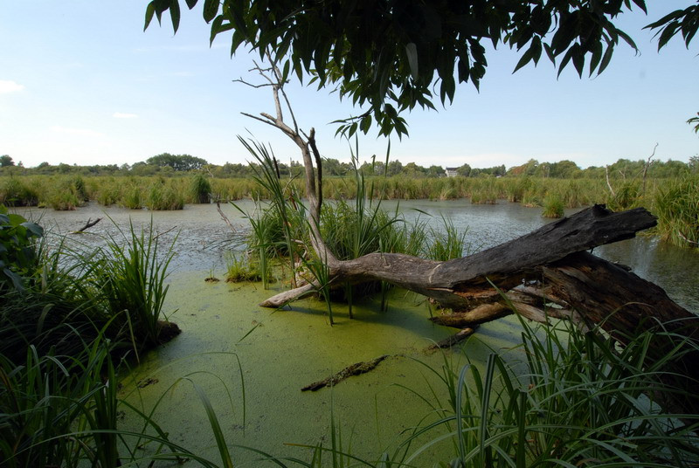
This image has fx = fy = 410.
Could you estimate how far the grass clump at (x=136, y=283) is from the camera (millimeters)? ~2774 millimeters
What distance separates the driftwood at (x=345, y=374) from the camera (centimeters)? ~257.1 centimeters
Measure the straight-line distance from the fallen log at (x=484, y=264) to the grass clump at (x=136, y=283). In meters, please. ~2.288 meters
